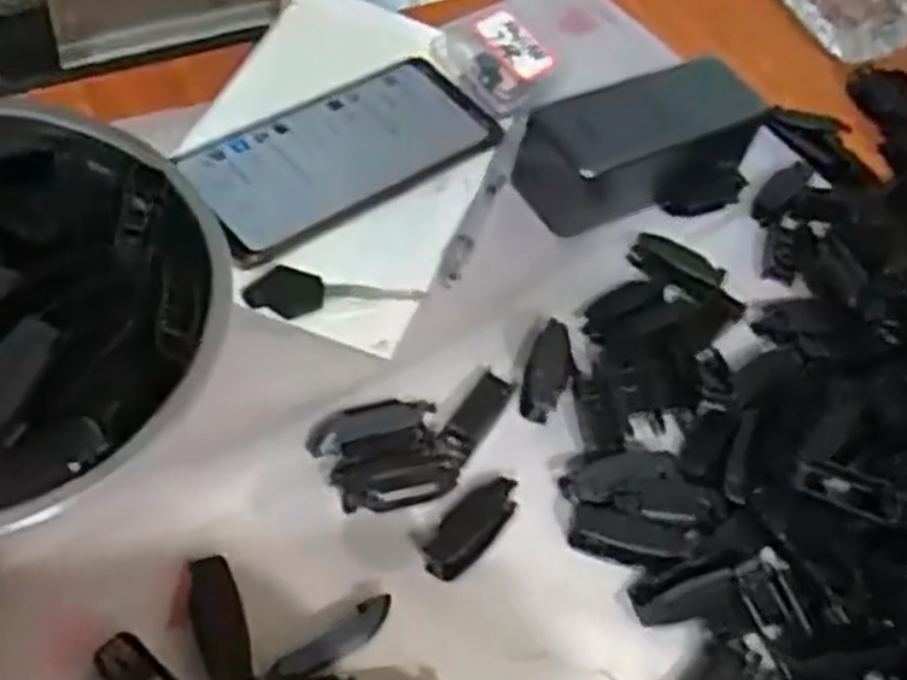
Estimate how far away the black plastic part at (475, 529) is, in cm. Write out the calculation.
Opposite edges: (511, 478), (429, 572)
Physical size parallel to the image plane ≈ 5.1 cm
Size in the image = √((511 - 429)² + (572 - 478)²) = 125 px
Focal length ≈ 960 px
Distance from the camera = focal length · physical size / size in the image = 960 · 5.1 / 125 = 39.2 cm
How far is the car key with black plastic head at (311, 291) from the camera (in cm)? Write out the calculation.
Opposite edges: (268, 270), (420, 298)
Physical size parallel to the image plane ≈ 7.3 cm
Size in the image = √((420 - 268)² + (298 - 270)²) = 155 px
Distance from the camera = focal length · physical size / size in the image = 960 · 7.3 / 155 = 45.2 cm
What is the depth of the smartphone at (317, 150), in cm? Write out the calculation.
Opposite edges: (215, 212), (458, 88)
Physical size parallel to the image plane ≈ 14.2 cm
Size in the image = √((458 - 215)² + (212 - 88)²) = 273 px
Distance from the camera = focal length · physical size / size in the image = 960 · 14.2 / 273 = 49.9 cm
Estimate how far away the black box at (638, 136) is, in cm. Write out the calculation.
Opposite edges: (515, 188), (761, 98)
Physical size parallel to the image plane ≈ 13.8 cm
Size in the image = √((761 - 515)² + (188 - 98)²) = 262 px
Distance from the camera = focal length · physical size / size in the image = 960 · 13.8 / 262 = 50.6 cm
